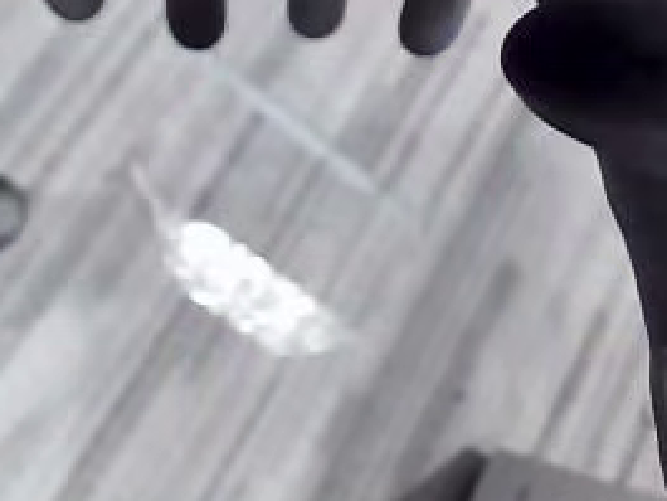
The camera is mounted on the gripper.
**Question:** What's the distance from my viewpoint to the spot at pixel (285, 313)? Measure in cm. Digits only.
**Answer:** 66.7

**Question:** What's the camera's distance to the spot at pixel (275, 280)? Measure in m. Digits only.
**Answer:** 0.663

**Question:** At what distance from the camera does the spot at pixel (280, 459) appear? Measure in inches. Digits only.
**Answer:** 26.0

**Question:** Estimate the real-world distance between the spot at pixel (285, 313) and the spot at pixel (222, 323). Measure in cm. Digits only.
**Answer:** 5.8

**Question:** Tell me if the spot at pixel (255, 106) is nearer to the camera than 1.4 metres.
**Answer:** Yep

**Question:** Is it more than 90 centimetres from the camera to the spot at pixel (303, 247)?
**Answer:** Nope

